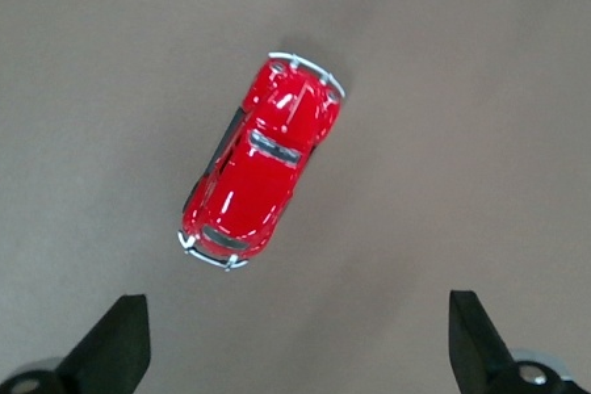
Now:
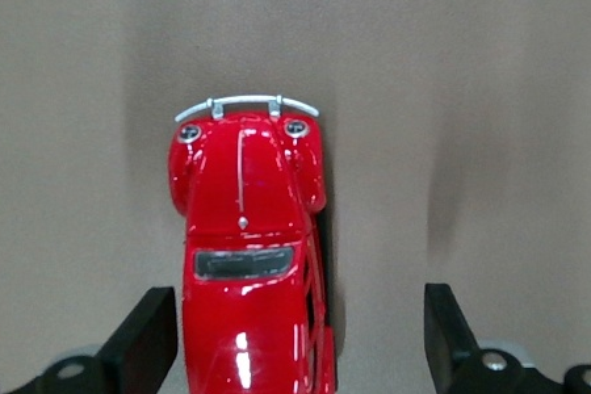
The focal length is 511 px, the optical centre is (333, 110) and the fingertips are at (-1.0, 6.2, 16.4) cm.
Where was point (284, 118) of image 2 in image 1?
[326, 87]
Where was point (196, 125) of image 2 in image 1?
[282, 64]
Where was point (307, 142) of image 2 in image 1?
[333, 108]
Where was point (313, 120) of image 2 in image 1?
[340, 98]
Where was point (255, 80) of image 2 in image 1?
[321, 53]
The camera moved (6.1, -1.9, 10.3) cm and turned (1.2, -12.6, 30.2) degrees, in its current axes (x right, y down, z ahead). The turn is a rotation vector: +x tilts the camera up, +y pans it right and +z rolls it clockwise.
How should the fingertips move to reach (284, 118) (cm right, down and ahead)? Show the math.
Match in image 1: (326, 87)
Lens distortion: small
Without the rotation = (326, 87) rotated by (-1.2, 12.6, -30.2) degrees = (426, 74)
Disparity in x = 426 − 284 = 142 px
Pixels from centre = 426 − 333 = 93 px
Depth = (focal length × move right − pixels from centre × move ahead) ÷ disparity = (511 × 6.1 − 93 × 10.3) ÷ 142 = (3117.1 − 957.9) ÷ 142 = 2159.2 ÷ 142 = 15.2 cm
Right of the camera = (x − centre x) × depth ÷ focal length = (284 − 333) × 15.2 ÷ 511 = -1.5 cm
Down from the camera = (y − centre y) × depth ÷ focal length = (118 − 110) × 15.2 ÷ 511 = 0.2 cm
From the fingertips = (right, down, depth) − fingertips = (-1.5, 0.2, 15.2) − (-1.0, 6.2, 16.4) = (-0.5, -6.0, -1.2) cm
Is that point where the fingertips would close? no
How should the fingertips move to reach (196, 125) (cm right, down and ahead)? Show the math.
Match in image 1: (282, 64)
Lens distortion: small
Without the rotation = (282, 64) rotated by (-1.2, 12.6, -30.2) degrees = (376, 77)
Disparity in x = 376 − 196 = 180 px
Pixels from centre = 376 − 333 = 43 px
Depth = (focal length × move right − pixels from centre × move ahead) ÷ disparity = (511 × 6.1 − 43 × 10.3) ÷ 180 = (3117.1 − 442.9) ÷ 180 = 2674.2 ÷ 180 = 14.9 cm
Right of the camera = (x − centre x) × depth ÷ focal length = (196 − 333) × 14.9 ÷ 511 = -4.0 cm
Down from the camera = (y − centre y) × depth ÷ focal length = (125 − 110) × 14.9 ÷ 511 = 0.4 cm
From the fingertips = (right, down, depth) − fingertips = (-4.0, 0.4, 14.9) − (-1.0, 6.2, 16.4) = (-3.0, -5.8, -1.5) cm
Is that point where the fingertips would close? no
